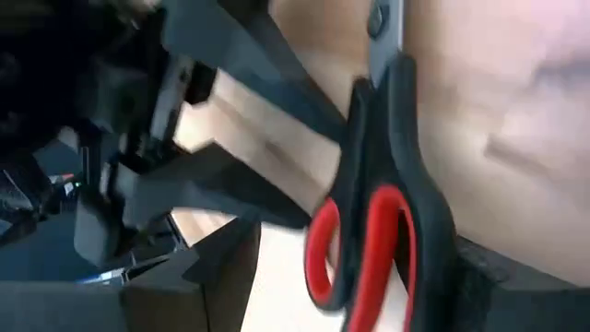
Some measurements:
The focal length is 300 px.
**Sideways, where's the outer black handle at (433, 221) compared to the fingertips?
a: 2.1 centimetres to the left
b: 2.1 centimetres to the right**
b

